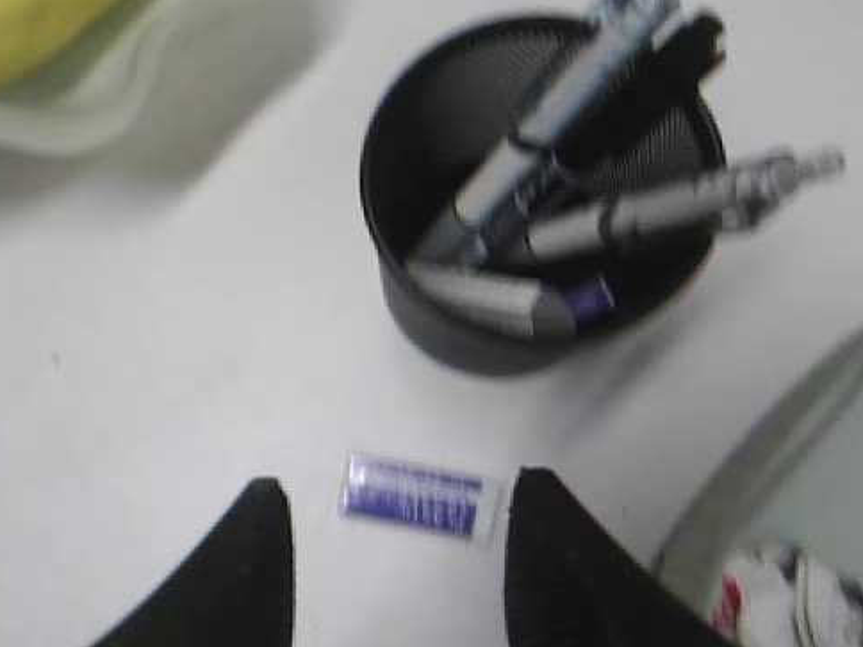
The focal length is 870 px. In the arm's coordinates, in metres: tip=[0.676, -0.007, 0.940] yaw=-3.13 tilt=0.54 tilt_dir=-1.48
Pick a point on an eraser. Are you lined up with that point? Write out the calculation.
Eraser: pixel (419, 494)
Where the gripper would land: (419, 496)
Error right in the picture ≈ 0.000 m
Error up in the picture ≈ 0.001 m
Picture right, in the arm's axes = (cos(yaw), sin(yaw)) = (cos(-3.13), sin(-3.13)) = (-1.000, -0.012)
Picture up, in the arm's axes = (-sin(yaw), cos(yaw)) = (0.012, -1.000)
Move = error right × picture right + error up × picture up = 0.000 × (-1.000, -0.012) + 0.001 × (0.012, -1.000) = (0.000, -0.001) m
Target = tip + move = (0.676, -0.007) + (0.000, -0.001) = (0.676, -0.008) m
Length of the move = √(0.000² + (-0.001)²) = 0.001 m
Lined up (within 0.02 m)? 0.001 < 0.02, so yes
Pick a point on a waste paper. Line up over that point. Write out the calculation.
Waste paper: pixel (812, 633)
Where the gripper would land: (419, 496)
Error right in the picture ≈ 0.110 m
Error up in the picture ≈ -0.037 m
Picture right, in the arm's axes = (cos(yaw), sin(yaw)) = (cos(-3.13), sin(-3.13)) = (-1.000, -0.012)
Picture up, in the arm's axes = (-sin(yaw), cos(yaw)) = (0.012, -1.000)
Move = error right × picture right + error up × picture up = 0.110 × (-1.000, -0.012) + (-0.037) × (0.012, -1.000) = (-0.110, 0.036) m
Target = tip + move = (0.676, -0.007) + (-0.110, 0.036) = (0.566, 0.029) m
Length of the move = √((-0.110)² + 0.036²) = 0.116 m
Lined up already (within 0.02 m)? 0.116 ≥ 0.02, so no
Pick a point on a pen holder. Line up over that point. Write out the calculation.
Pen holder: pixel (544, 196)
Where the gripper would land: (419, 496)
Error right in the picture ≈ 0.034 m
Error up in the picture ≈ 0.077 m
Picture right, in the arm's axes = (cos(yaw), sin(yaw)) = (cos(-3.13), sin(-3.13)) = (-1.000, -0.012)
Picture up, in the arm's axes = (-sin(yaw), cos(yaw)) = (0.012, -1.000)
Move = error right × picture right + error up × picture up = 0.034 × (-1.000, -0.012) + 0.077 × (0.012, -1.000) = (-0.033, -0.077) m
Target = tip + move = (0.676, -0.007) + (-0.033, -0.077) = (0.643, -0.084) m
Length of the move = √((-0.033)² + (-0.077)²) = 0.084 m
Lined up already (within 0.02 m)? 0.084 ≥ 0.02, so no
